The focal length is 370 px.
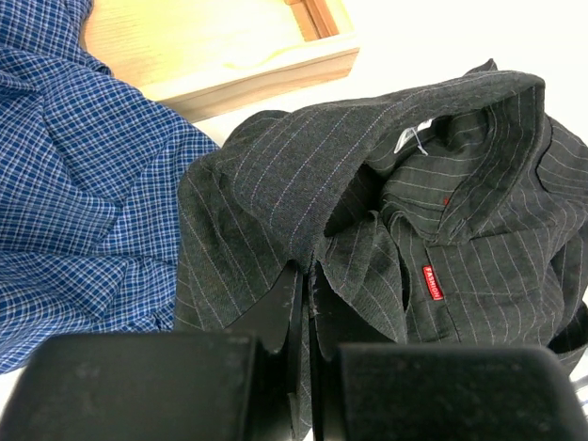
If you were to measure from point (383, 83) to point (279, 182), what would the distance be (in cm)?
29.0

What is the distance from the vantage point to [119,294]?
11.53 inches

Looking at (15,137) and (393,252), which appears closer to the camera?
(393,252)

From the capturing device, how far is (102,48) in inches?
13.71

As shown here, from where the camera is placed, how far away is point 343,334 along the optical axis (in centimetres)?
7.8

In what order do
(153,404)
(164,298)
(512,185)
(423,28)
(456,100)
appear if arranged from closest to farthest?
1. (153,404)
2. (456,100)
3. (512,185)
4. (164,298)
5. (423,28)

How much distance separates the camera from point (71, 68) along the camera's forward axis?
0.948 feet

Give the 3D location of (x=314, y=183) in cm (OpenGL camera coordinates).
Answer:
(0.7, 1.3, -13.3)

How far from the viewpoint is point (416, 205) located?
10.45 inches

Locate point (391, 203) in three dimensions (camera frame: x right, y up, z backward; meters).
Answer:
(0.069, 0.012, -0.258)

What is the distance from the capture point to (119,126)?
0.943 ft

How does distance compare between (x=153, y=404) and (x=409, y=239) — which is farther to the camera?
(x=409, y=239)

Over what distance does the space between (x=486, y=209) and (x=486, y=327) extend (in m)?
0.084

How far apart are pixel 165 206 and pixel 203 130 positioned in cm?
8.6

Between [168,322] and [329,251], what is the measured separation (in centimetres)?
17.1

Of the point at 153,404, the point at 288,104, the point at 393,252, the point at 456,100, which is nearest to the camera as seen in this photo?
the point at 153,404

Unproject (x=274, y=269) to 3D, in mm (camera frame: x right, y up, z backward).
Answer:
(-9, -21, -162)

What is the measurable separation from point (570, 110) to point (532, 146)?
0.788 ft

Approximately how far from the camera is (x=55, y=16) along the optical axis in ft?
1.019

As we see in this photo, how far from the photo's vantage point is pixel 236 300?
0.173 metres

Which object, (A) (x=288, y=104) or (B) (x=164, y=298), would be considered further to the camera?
(A) (x=288, y=104)

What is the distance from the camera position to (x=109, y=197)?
0.303 m

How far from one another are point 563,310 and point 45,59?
0.442m
